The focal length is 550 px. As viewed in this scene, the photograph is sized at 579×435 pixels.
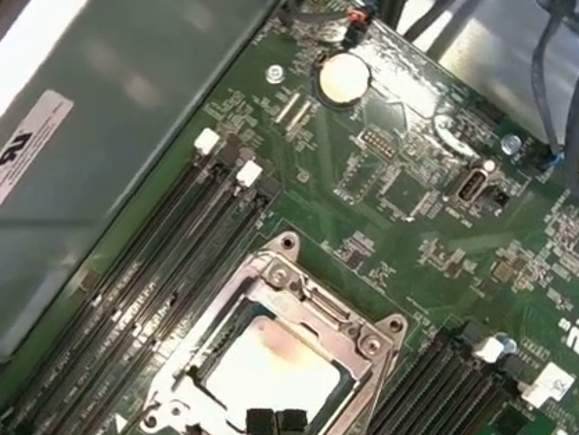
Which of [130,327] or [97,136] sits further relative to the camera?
[130,327]

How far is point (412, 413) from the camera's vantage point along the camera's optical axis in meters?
0.227

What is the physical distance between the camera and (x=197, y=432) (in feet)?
0.729

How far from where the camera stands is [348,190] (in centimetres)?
22.9

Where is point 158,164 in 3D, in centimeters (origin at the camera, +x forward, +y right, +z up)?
(22.4, -5.4, 2.2)

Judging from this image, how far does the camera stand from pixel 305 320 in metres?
0.220

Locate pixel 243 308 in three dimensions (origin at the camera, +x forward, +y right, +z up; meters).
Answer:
(0.221, -0.019, -0.037)

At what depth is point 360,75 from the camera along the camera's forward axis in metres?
0.223

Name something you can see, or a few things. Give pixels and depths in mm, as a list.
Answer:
- cpu cover [280,283]: 221 mm

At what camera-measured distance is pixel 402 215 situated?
23.1 centimetres

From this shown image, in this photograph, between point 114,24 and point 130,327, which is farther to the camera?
point 130,327

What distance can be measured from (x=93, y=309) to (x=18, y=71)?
162 millimetres

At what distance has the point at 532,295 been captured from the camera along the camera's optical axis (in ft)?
0.768

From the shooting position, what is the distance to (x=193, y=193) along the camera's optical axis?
0.223m

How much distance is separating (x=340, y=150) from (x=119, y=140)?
0.094 metres

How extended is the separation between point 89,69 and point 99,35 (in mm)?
10

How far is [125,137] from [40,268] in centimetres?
5.8

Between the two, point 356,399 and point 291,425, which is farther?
point 356,399
